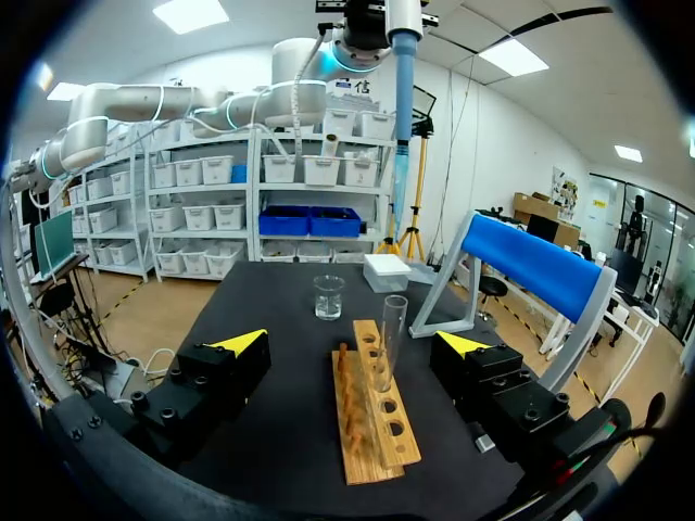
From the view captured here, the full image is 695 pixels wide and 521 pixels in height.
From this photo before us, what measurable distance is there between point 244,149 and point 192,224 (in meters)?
0.878

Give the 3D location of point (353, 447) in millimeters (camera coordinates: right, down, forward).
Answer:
(1, 227, 198)

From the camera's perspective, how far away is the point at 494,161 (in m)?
2.474

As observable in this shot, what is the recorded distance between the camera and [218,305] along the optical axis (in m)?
0.484

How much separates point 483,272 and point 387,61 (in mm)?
2605

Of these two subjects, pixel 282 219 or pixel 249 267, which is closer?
pixel 249 267

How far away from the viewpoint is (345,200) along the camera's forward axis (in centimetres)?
238.3

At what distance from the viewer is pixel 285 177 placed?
5.746 ft

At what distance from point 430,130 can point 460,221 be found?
137.5 centimetres

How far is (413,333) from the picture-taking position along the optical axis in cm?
44.6

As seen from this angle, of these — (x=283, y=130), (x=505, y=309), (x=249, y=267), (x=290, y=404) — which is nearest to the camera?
(x=290, y=404)

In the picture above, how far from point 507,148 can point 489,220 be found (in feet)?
10.532

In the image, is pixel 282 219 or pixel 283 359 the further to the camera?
pixel 282 219

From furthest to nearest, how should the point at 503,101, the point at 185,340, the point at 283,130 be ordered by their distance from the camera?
the point at 503,101
the point at 283,130
the point at 185,340

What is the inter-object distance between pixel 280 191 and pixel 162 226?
129.4 cm

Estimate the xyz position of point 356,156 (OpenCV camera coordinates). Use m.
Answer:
(0.036, -0.780, 1.720)

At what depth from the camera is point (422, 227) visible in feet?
8.576

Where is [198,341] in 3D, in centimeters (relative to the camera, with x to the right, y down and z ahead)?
(-30.4, 17.2, 35.3)

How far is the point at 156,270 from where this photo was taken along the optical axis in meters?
1.756

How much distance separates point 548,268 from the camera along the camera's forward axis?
204 mm

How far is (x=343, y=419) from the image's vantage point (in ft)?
0.828

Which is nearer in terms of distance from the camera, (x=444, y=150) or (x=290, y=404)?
(x=290, y=404)

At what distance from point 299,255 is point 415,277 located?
1502 millimetres
